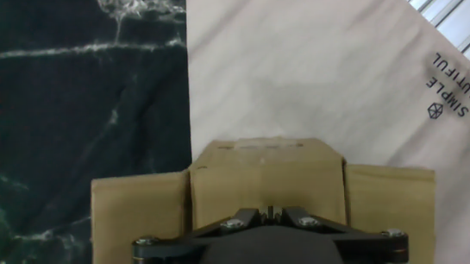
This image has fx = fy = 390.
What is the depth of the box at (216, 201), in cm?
24.1
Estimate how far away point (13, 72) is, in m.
0.39
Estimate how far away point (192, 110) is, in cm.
40.1
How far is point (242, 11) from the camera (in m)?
0.40
